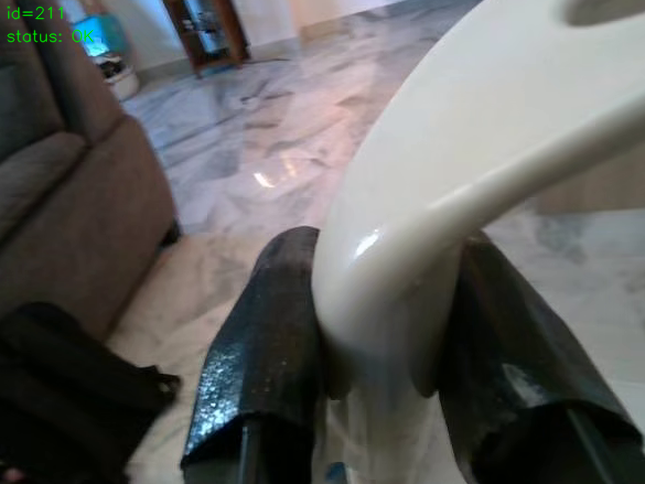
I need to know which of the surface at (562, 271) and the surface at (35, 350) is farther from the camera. the surface at (562, 271)
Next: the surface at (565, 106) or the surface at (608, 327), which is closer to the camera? the surface at (565, 106)
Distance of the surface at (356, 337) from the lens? approx. 6.2 centimetres
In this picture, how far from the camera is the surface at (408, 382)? approx. 6.9 centimetres
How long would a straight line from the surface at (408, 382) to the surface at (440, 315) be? approx. 1.4 centimetres
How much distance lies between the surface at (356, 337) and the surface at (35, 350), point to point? approx. 102.3 centimetres
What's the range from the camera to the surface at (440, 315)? approx. 6.2 centimetres
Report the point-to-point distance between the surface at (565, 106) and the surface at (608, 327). approx. 102.9 centimetres
